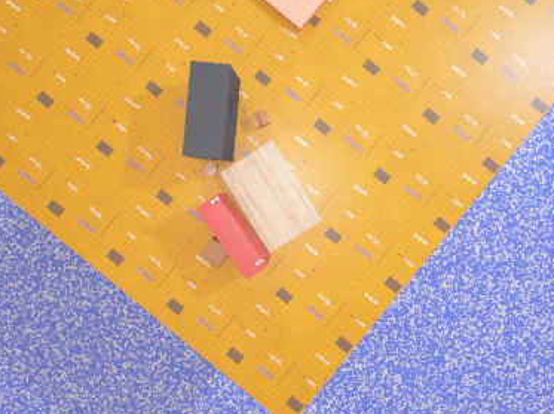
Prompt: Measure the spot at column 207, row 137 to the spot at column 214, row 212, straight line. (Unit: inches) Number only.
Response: 6

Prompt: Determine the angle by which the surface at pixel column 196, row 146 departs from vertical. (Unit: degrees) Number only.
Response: 90

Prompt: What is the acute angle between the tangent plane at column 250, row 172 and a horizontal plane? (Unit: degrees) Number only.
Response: 0

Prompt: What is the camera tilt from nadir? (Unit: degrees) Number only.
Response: 5

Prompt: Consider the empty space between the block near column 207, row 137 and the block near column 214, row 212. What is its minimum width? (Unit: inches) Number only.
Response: 3

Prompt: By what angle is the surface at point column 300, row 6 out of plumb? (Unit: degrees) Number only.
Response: 85

